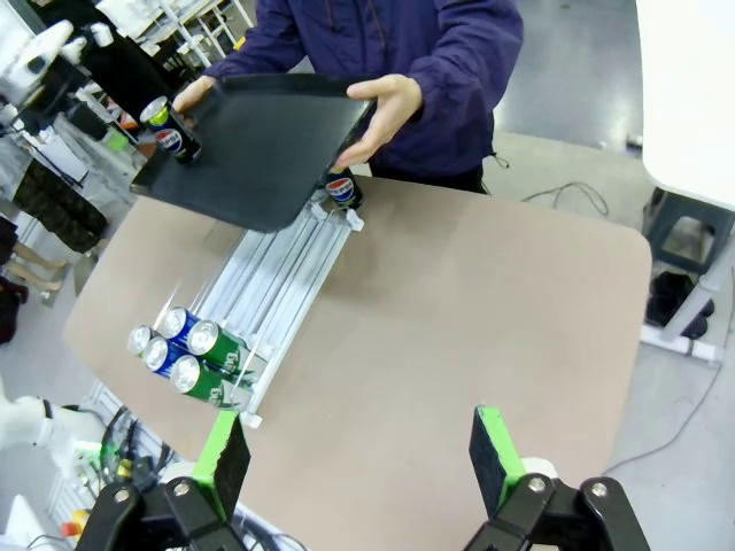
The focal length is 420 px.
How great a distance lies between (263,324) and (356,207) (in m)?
0.258

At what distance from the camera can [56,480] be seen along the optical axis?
2.851 ft

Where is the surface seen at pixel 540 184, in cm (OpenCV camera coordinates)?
(74.4, -43.8, 167.4)

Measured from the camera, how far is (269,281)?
715 mm

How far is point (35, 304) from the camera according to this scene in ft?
8.929

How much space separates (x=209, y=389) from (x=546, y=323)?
464 millimetres

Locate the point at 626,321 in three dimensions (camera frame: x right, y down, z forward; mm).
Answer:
(350, 49, 492)

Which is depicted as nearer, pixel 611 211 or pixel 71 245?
pixel 611 211

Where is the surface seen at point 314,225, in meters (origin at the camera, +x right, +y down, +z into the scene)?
(-0.097, -0.107, 0.741)

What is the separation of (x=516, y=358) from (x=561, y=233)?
0.207 meters

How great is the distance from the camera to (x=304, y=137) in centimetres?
51.9

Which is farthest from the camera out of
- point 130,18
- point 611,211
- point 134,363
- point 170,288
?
point 130,18

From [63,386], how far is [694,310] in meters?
3.137

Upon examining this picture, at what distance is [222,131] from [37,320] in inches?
123.54

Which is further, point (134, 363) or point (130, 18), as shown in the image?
point (130, 18)

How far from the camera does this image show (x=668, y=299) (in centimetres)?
119.9

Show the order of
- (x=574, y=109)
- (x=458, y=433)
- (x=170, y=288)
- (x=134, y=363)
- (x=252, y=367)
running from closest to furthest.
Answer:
1. (x=458, y=433)
2. (x=252, y=367)
3. (x=134, y=363)
4. (x=170, y=288)
5. (x=574, y=109)

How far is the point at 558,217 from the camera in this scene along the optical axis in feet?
1.956

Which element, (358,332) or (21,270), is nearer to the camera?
(358,332)

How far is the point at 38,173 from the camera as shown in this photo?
1924 mm

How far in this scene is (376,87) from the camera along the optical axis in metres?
0.424

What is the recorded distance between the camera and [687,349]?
1.137 meters

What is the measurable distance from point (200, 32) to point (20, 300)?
2866 mm
